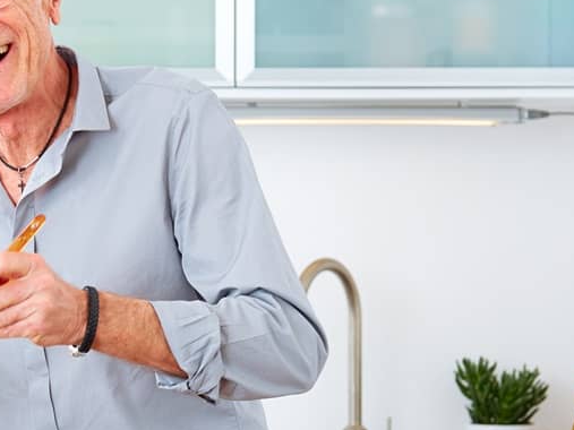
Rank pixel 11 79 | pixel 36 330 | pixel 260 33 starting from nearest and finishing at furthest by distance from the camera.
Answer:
pixel 36 330
pixel 11 79
pixel 260 33

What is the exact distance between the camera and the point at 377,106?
2.99m

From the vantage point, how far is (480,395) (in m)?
3.09

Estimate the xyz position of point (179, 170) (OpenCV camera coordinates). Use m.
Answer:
(-0.13, -0.05, 1.77)

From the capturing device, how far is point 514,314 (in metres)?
3.25

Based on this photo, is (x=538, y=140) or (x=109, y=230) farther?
(x=538, y=140)

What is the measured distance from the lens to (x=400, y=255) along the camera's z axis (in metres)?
3.22

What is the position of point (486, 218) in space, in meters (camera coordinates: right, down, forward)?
(0.42, 0.01, 3.25)

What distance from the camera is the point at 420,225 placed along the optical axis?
127 inches

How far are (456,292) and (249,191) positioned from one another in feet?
5.12

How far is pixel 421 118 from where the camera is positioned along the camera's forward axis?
3.00 metres

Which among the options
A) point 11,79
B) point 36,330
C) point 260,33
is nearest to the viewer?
point 36,330

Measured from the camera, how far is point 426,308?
3229 mm

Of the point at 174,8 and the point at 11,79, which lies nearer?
the point at 11,79

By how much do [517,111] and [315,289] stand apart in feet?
1.83

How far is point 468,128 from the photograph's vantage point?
3.25 m

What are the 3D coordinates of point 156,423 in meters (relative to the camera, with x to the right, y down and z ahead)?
(-0.15, 0.25, 1.76)

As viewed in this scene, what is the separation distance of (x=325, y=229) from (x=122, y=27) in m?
0.64

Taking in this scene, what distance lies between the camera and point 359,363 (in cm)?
307

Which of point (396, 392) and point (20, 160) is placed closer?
point (20, 160)

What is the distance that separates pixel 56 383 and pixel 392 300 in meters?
1.55

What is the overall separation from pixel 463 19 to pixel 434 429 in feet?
2.87

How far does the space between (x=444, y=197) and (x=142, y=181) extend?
154cm
